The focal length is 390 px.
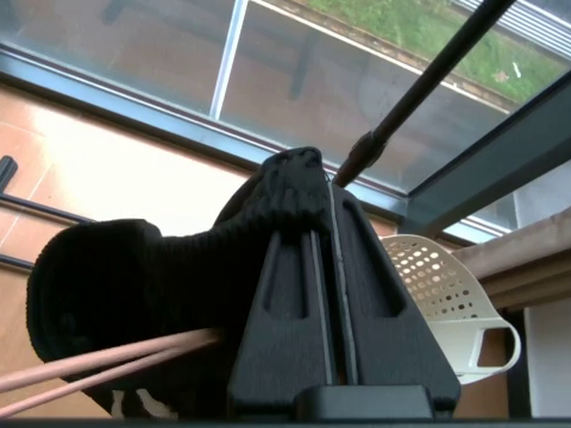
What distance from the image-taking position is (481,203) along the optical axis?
112.0 centimetres

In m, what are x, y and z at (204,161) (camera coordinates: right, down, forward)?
(-0.281, -0.182, 1.329)

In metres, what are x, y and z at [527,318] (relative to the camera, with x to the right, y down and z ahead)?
(0.913, 0.393, 1.424)

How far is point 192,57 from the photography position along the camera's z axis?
1.108 metres

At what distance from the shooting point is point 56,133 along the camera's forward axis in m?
1.197

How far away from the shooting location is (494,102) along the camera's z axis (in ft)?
3.339

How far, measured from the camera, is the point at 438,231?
131.6cm

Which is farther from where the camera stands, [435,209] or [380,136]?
[435,209]

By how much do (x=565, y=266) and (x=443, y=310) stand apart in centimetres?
35.6

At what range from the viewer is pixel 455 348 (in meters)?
1.089

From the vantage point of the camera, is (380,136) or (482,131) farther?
(482,131)

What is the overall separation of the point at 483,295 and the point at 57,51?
1.468 meters

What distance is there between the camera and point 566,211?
40.14 inches

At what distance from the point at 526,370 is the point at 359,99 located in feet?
3.708

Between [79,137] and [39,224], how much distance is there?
12.15 inches

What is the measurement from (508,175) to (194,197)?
0.920m

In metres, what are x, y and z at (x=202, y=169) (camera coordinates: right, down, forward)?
(-0.282, -0.151, 1.314)

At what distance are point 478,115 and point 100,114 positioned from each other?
3.821 ft

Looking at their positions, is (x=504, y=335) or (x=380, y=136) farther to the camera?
(x=504, y=335)

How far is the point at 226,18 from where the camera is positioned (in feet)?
3.171

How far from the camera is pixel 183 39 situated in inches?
41.44
